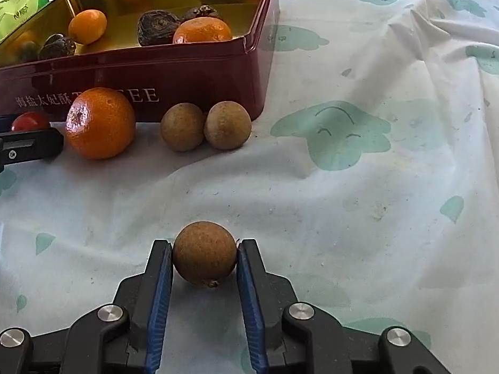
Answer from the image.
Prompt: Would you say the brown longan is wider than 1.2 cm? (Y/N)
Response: Y

